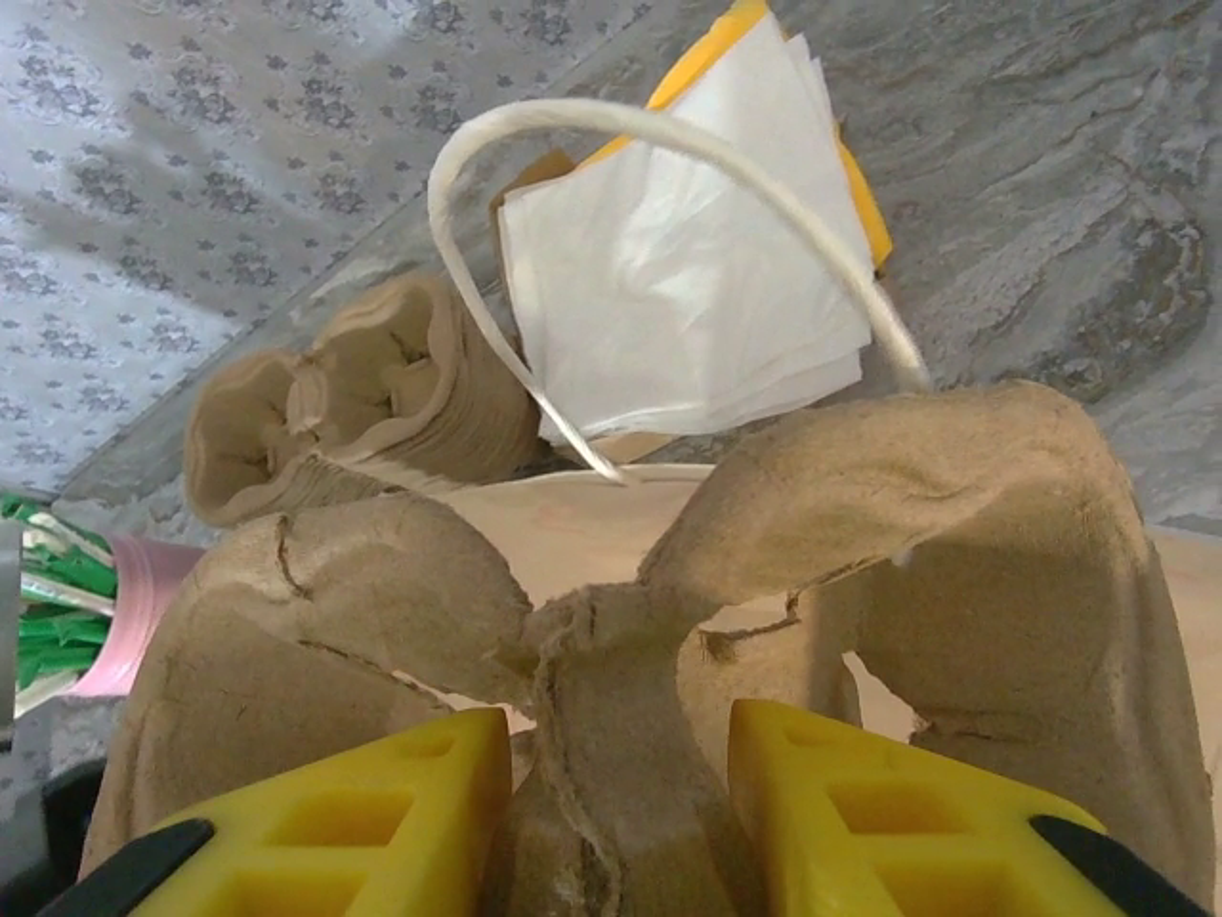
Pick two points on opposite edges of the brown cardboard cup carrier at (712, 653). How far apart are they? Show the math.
Physical span ≈ 15.2 cm
Opposite edges: (142, 669), (1178, 640)
Apparent span = √((1178 - 142)² + (669 - 640)²) = 1036 px
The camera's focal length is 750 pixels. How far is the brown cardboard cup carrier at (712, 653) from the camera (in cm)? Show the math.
Distance = focal length · physical span / apparent span = 750 · 15.2 / 1036 = 11.0 cm
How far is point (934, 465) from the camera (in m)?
0.098
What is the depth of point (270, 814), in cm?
6.5
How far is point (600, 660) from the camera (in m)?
0.086
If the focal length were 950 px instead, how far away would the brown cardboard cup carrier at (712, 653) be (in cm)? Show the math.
Distance = focal length · physical span / apparent span = 950 · 15.2 / 1036 = 13.9 cm
